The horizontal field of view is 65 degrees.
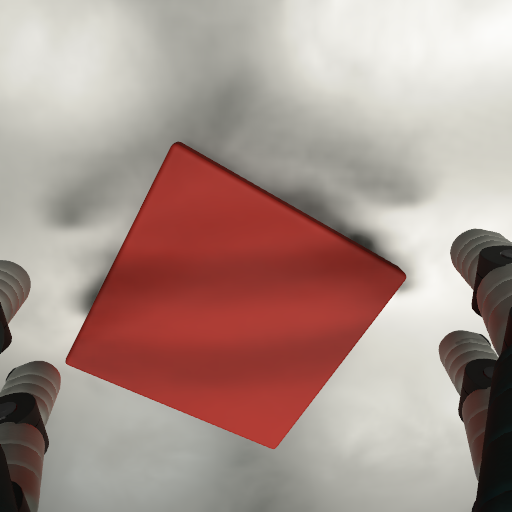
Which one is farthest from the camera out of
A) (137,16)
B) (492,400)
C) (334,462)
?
(334,462)

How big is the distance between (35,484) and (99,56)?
0.410ft

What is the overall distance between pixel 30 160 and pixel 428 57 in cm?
14.2

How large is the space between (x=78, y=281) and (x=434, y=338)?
0.152 metres

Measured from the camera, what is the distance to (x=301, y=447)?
0.197 m

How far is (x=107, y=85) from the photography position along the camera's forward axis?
0.135 m

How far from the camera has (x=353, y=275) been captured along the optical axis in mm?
153

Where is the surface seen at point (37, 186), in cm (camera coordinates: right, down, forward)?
(-7.9, -2.5, 14.6)

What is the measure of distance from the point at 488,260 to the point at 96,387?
0.161m

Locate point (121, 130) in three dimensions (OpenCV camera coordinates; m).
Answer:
(-0.047, -0.044, 0.140)

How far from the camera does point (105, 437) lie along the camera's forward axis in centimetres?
18.9

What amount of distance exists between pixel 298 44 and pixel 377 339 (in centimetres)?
12.1

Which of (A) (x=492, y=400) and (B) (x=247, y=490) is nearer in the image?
(A) (x=492, y=400)

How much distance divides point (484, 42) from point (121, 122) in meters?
0.125

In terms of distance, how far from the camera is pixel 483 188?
153 mm

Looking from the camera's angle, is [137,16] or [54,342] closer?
[137,16]

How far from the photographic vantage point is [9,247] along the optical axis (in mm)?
154

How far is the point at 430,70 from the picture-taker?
137 mm

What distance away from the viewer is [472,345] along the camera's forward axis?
0.131 meters

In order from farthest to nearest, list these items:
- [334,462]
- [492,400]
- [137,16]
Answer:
1. [334,462]
2. [137,16]
3. [492,400]

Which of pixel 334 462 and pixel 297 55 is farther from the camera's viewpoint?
pixel 334 462

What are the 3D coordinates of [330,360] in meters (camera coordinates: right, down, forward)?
(0.031, 0.043, 0.167)

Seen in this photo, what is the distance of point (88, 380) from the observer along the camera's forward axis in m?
0.177
